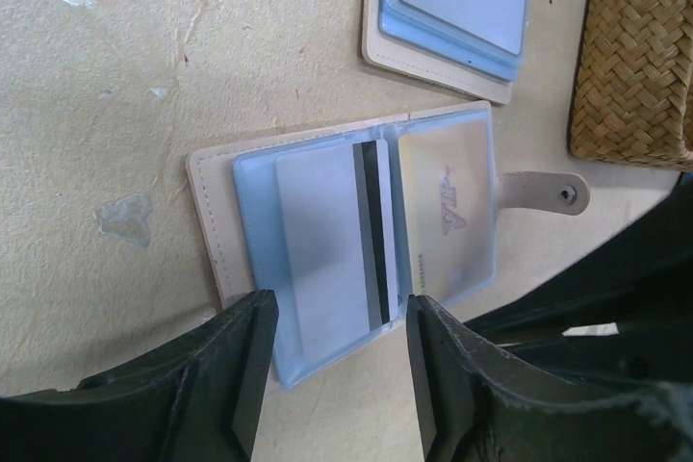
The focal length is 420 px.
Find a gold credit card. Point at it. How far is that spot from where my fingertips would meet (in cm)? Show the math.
Where the fingertips would meet: pixel (340, 301), depth ≈ 14.8 cm
Gold credit card: pixel (445, 151), depth ≈ 19.4 cm
Forward = object depth − fingertip depth = 19.4 − 14.8 = 4.6 cm
Right of the fingertips ≈ 4.7 cm
Down from the fingertips ≈ -6.2 cm
Distance = √(forward² + right² + down²) = √(4.6² + 4.7² + (-6.2)²) = 9.0 cm
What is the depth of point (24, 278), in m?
0.120
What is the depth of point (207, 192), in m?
0.146
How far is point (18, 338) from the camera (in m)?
0.122
